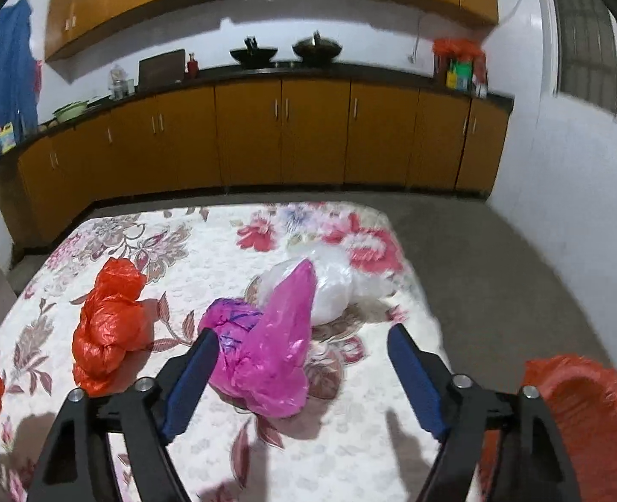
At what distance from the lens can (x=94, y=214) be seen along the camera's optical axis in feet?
4.824

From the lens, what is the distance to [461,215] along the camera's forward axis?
1.480m

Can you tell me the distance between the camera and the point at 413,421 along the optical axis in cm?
14.3

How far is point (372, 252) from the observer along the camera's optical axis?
300 mm

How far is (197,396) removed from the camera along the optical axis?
79 mm

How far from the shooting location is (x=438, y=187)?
1.620m

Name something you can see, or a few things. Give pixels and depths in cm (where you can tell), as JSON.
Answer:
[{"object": "red-orange plastic basket", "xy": [586, 430]}, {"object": "crumpled magenta plastic bag", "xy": [270, 349], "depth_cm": 12.2}, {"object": "floral-clothed table", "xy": [347, 452], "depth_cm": 13.0}]

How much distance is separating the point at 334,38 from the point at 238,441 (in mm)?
2152

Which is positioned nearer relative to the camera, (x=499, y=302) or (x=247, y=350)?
(x=247, y=350)

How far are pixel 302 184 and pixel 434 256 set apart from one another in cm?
90.4

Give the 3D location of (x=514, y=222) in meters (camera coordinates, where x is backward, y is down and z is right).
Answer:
(-1.398, -0.206, 1.415)

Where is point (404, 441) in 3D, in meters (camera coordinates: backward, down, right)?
(-0.132, 0.125, 0.064)

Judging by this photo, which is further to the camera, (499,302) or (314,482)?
(499,302)

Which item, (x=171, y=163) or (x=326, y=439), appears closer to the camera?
(x=326, y=439)

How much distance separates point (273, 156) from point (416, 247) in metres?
0.942

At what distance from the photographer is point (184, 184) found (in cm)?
152.3

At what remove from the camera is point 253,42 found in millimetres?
1233

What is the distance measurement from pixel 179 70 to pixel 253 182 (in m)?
1.137
